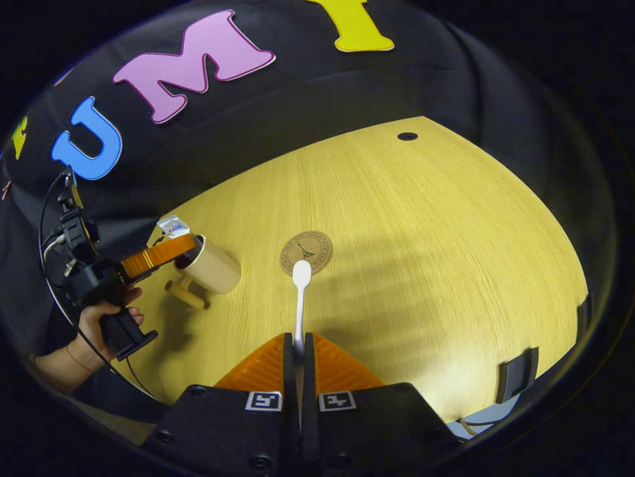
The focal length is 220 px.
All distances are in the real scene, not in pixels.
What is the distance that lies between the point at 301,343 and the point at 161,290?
0.543m

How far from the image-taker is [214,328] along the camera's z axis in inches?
12.10

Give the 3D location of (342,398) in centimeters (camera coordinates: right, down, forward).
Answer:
(1.2, 6.9, 5.9)

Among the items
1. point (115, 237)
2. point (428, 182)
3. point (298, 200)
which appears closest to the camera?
point (428, 182)

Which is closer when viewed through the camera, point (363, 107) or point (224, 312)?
point (224, 312)

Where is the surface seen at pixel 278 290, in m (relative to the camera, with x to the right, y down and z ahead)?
(-0.060, 0.092, 0.318)

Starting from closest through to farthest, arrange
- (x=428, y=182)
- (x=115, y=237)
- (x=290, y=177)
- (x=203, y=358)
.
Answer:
(x=203, y=358)
(x=428, y=182)
(x=290, y=177)
(x=115, y=237)

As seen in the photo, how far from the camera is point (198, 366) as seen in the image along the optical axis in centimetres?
26.3

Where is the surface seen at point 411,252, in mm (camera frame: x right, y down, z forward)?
(132, 21, 277)

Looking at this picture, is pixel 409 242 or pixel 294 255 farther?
pixel 294 255

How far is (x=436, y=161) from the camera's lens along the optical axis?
36.8 cm

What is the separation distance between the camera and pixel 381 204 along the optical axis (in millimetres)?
355

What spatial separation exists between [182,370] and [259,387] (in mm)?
364

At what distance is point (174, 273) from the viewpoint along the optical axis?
48.2cm

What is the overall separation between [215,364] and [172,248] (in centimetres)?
22.3

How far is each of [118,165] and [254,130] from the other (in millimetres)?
483

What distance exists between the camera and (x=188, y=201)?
69.8cm

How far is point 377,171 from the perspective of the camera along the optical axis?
418mm

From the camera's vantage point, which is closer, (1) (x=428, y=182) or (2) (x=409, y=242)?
(2) (x=409, y=242)

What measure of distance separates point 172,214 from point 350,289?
76.8 cm

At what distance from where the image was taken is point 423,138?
1.438ft

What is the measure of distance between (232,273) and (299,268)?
22.2cm

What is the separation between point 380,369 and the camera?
0.631 feet
